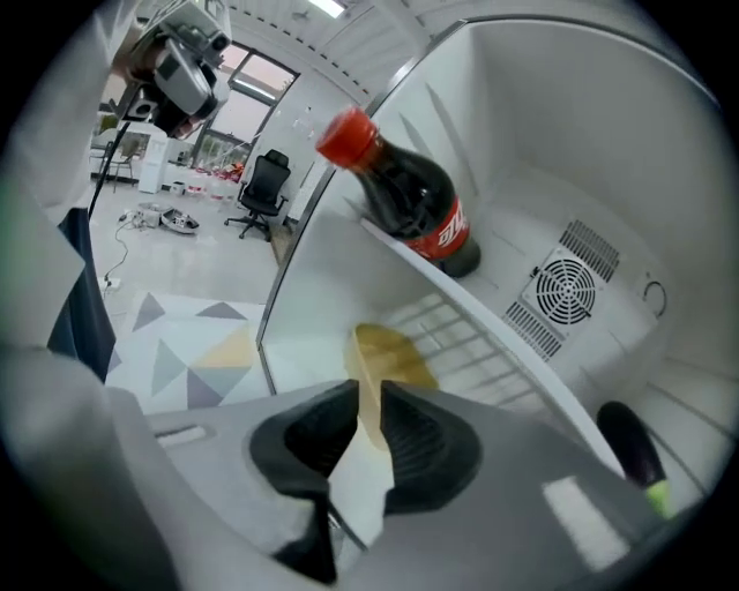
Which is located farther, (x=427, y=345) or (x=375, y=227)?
(x=427, y=345)

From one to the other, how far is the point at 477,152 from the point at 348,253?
0.201m

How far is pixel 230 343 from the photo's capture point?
0.675 feet

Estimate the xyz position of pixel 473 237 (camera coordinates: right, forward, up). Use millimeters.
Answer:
(157, 234, 86)

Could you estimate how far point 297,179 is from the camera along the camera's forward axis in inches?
94.03

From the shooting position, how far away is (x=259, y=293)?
1.387m

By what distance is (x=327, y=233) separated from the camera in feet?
0.470

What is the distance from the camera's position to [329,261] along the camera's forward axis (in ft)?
0.537

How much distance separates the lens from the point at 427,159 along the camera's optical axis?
0.091m

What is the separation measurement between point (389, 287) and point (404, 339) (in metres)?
0.108

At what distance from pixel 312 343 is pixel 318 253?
130 mm

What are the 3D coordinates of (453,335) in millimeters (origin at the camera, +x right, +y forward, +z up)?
(128, 251, -64)

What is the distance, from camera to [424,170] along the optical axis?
0.089 meters

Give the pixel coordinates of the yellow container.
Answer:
[393,353]

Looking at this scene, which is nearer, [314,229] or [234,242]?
[314,229]

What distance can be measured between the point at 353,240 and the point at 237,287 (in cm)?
156.9

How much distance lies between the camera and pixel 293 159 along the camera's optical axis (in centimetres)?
217.1

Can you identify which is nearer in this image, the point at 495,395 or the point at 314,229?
the point at 314,229

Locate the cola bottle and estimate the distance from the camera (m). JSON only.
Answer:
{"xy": [404, 203], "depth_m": 0.101}
